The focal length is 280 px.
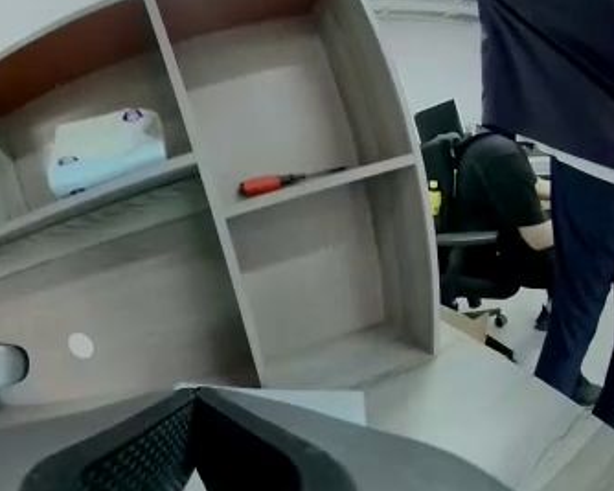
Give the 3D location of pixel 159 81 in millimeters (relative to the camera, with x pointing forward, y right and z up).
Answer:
(343, -203, 254)

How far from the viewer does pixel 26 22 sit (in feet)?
0.768

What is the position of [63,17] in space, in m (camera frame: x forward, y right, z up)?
(0.182, -0.245, 0.275)

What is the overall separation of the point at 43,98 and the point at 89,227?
0.235 meters

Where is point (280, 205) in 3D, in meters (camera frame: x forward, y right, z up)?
(0.435, -0.040, 0.063)

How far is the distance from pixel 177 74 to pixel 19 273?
16.34 inches

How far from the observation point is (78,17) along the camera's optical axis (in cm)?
18.9

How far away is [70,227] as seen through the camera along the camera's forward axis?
31.2cm

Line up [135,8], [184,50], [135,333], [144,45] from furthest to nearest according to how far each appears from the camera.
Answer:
[135,333]
[184,50]
[144,45]
[135,8]

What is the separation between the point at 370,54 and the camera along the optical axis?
0.341m

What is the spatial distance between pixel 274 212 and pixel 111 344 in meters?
0.360

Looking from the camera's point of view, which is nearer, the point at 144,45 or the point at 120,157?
the point at 120,157

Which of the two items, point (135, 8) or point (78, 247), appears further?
point (78, 247)

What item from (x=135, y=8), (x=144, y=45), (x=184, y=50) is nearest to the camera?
(x=135, y=8)

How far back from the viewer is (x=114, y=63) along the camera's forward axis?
31.1 centimetres

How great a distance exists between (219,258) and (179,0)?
1.194 ft

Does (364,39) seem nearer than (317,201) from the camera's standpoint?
Yes

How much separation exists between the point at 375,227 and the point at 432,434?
1.019ft

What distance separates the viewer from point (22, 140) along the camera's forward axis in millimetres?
273

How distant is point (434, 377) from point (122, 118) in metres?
0.520

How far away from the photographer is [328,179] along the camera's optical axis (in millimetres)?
314

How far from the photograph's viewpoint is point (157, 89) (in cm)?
34.4

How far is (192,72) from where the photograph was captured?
35.7 cm
